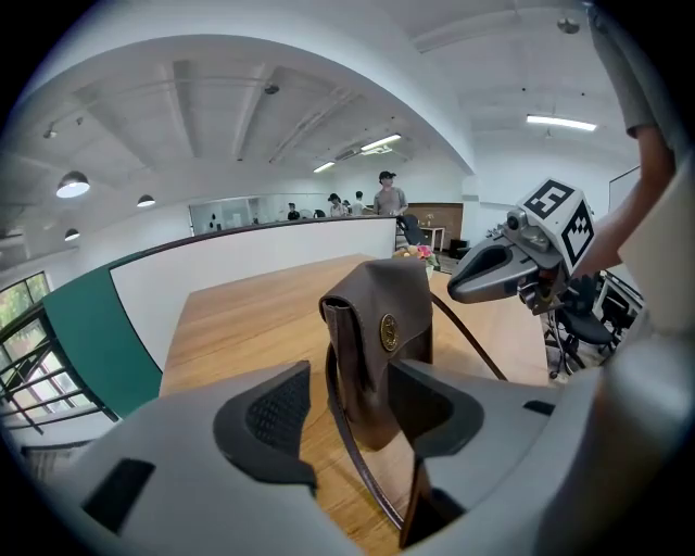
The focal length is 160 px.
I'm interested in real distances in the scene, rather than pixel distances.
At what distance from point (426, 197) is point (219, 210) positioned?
7.16 meters

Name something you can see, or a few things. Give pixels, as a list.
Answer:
- backpack [380, 338]
- thin strap [358, 468]

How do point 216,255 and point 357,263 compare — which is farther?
point 357,263

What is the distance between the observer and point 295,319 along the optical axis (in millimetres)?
416

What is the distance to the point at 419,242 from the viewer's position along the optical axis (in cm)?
135.3

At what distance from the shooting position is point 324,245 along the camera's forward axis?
3.196 feet

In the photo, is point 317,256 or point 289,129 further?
point 289,129

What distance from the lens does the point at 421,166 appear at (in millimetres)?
3930

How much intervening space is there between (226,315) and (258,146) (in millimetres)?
6209

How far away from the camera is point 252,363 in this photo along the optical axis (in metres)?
0.28

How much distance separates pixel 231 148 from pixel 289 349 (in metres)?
6.65

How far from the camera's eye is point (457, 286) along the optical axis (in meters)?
0.18

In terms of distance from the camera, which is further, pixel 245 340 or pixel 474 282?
pixel 245 340

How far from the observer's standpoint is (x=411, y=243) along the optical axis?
1258 millimetres

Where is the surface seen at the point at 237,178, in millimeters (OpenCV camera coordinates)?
(-3996, -3648, 4762)

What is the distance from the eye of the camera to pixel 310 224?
2.885ft

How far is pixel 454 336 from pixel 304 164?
24.333 feet

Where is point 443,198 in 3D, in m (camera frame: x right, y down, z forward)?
(2.619, -2.194, 3.826)
